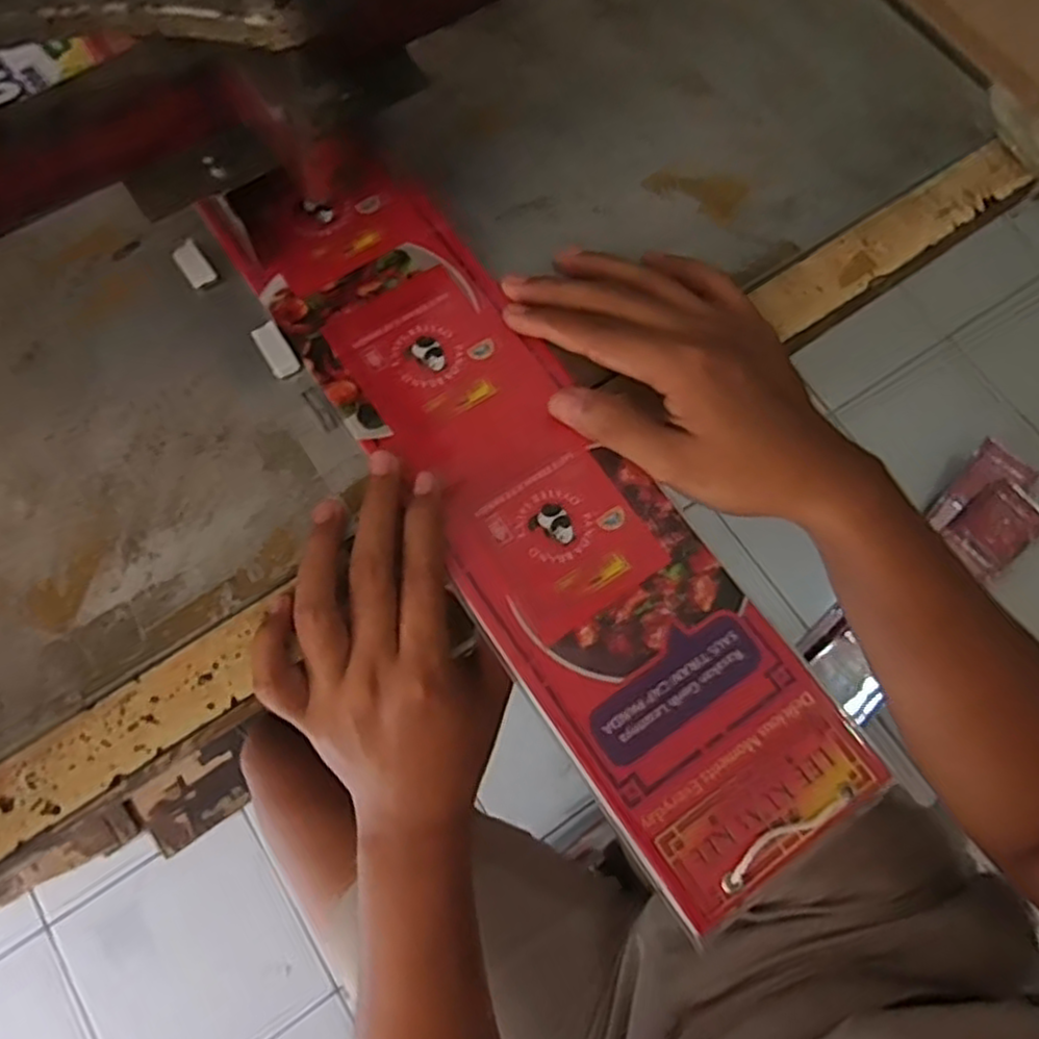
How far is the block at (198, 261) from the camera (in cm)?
37.9
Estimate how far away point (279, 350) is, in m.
0.364
